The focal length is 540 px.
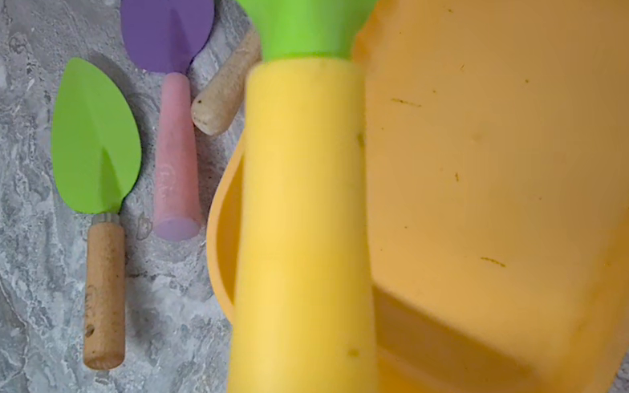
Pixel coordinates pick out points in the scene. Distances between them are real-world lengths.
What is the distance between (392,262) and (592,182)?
0.096 metres

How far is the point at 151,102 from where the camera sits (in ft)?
1.172

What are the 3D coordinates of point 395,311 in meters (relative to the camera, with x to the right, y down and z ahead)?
(0.039, 0.053, 0.263)

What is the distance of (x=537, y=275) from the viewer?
0.241 metres

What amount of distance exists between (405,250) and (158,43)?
0.211m

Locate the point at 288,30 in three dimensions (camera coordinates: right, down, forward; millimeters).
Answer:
(-4, -22, 77)

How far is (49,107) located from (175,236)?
0.176m

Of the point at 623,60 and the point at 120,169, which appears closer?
the point at 623,60

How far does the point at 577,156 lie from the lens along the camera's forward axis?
0.806 ft

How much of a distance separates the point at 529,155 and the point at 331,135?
20.5cm

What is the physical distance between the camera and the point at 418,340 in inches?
10.03

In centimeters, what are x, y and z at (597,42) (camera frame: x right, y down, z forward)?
(13.1, -6.6, 25.4)

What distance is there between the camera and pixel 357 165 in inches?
2.96

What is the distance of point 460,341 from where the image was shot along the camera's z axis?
0.248 meters

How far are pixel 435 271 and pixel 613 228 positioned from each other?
0.257ft

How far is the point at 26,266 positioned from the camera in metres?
0.369

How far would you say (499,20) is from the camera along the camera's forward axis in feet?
0.900

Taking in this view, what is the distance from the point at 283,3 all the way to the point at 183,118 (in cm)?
25.1

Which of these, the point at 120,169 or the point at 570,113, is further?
the point at 120,169

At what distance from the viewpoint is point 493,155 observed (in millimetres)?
260
